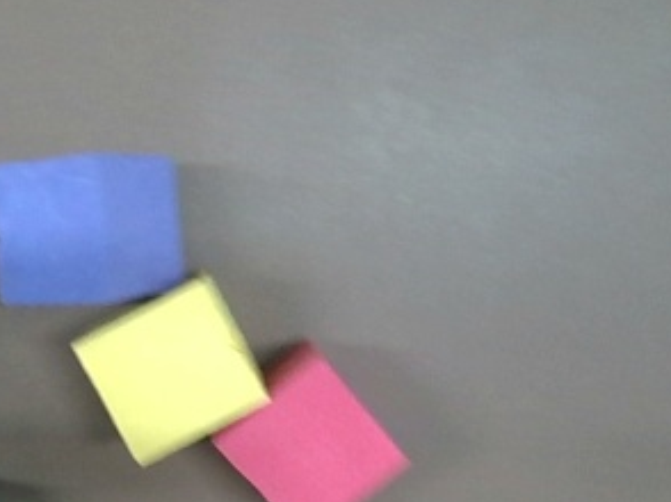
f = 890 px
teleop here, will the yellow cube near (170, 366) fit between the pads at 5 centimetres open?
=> No.
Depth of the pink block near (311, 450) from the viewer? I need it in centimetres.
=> It's roughly 38 centimetres from the lens.
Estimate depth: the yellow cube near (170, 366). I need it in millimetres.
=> I'd estimate 373 millimetres.
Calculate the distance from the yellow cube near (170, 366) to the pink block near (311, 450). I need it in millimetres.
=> I get 72 millimetres.
